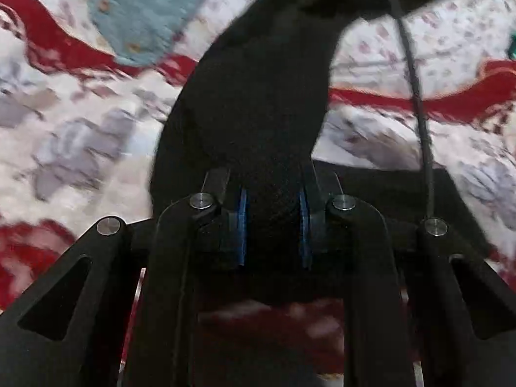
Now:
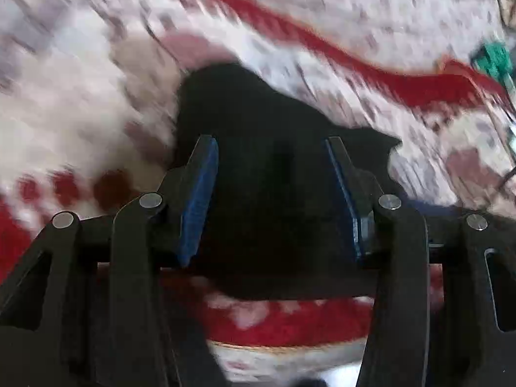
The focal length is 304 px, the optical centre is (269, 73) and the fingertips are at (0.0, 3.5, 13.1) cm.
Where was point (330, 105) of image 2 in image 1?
[383, 143]
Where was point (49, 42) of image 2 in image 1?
[121, 149]
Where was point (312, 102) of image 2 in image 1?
[365, 145]
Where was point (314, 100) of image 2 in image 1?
[368, 143]
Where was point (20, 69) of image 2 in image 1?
[102, 171]
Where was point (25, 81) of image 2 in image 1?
[108, 180]
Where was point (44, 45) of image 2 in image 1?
[118, 152]
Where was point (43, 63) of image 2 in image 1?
[119, 165]
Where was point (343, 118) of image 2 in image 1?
[400, 149]
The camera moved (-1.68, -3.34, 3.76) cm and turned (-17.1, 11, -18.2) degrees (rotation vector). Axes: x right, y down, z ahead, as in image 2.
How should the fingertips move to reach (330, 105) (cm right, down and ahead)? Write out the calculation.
Same point in image 1: (383, 143)
Lens distortion: too large to triangulate
Estimated depth ≈ 36.9 cm
Right of the camera ≈ 7.5 cm
Down from the camera ≈ 4.0 cm
From the fingertips = (right, down, depth) - fingertips = (7.5, 4.0, 36.9) - (0.0, 3.5, 13.1) = (7.5, 0.5, 23.8) cm
Between the fingers? no
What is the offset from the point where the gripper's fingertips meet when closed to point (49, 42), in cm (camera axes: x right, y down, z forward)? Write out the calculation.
Same point in image 1: (121, 149)
Lens distortion: too large to triangulate
Estimated depth ≈ 20.8 cm
Right of the camera ≈ -18.8 cm
Down from the camera ≈ -2.7 cm
From the fingertips = (right, down, depth) - fingertips = (-18.8, -2.7, 20.8) - (0.0, 3.5, 13.1) = (-18.8, -6.2, 7.7) cm
Between the fingers? no
